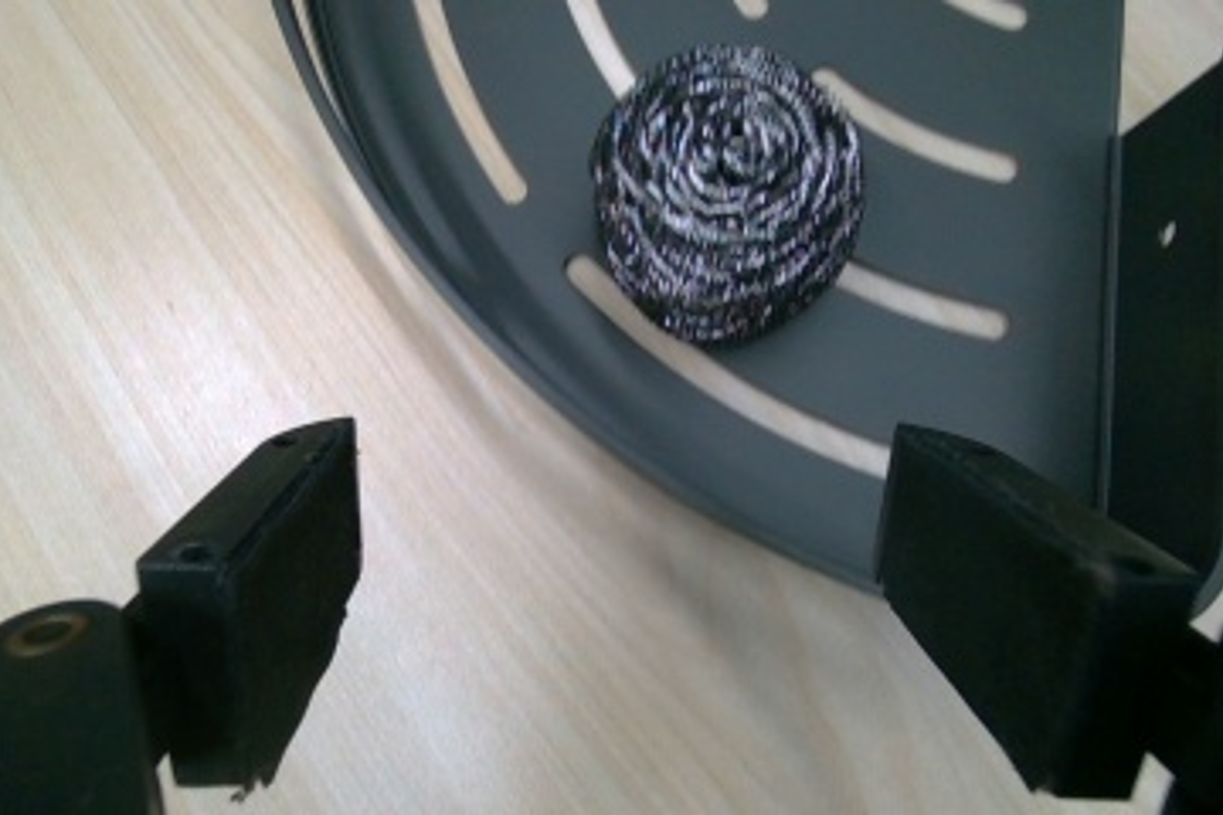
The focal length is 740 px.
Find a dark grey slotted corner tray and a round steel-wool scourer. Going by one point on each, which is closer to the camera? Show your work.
Dark grey slotted corner tray: at (1099, 392), depth ≈ 17.7 cm
Round steel-wool scourer: at (725, 151), depth ≈ 15.1 cm
Comparison: 15.1 < 17.7
Answer: round steel-wool scourer
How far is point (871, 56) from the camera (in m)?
0.191
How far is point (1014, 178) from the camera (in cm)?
18.5
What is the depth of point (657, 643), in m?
0.180
